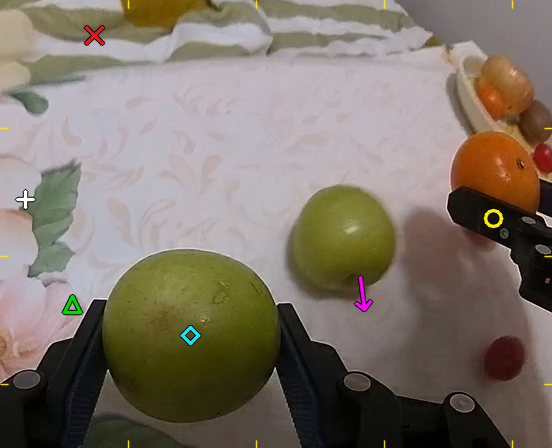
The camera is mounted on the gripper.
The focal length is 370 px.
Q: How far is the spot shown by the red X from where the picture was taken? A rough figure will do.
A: 0.49 m.
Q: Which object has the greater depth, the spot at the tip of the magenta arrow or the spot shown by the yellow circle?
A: The spot at the tip of the magenta arrow is the farther one.
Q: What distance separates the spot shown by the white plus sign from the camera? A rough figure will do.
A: Maybe 0.17 m.
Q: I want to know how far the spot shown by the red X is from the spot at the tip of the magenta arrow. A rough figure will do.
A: Close to 0.56 m.
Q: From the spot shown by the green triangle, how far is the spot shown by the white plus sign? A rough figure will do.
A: ~0.07 m
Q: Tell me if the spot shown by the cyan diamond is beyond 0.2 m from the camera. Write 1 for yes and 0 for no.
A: 0
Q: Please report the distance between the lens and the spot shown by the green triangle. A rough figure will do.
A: The spot shown by the green triangle sits about 0.15 m away.
